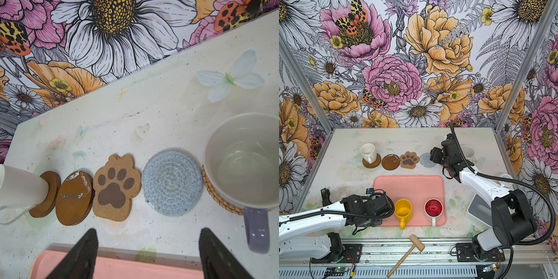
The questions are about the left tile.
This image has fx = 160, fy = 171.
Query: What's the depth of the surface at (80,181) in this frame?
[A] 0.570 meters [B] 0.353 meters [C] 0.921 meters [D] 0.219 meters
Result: B
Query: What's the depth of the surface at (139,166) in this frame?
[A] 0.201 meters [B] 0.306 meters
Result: B
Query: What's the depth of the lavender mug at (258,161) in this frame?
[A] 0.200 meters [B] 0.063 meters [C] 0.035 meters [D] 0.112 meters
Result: A
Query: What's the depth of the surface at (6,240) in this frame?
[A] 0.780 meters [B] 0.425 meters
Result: B
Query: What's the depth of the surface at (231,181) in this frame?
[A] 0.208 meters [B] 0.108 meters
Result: A
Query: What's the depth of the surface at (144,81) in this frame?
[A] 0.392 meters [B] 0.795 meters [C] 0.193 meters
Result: A
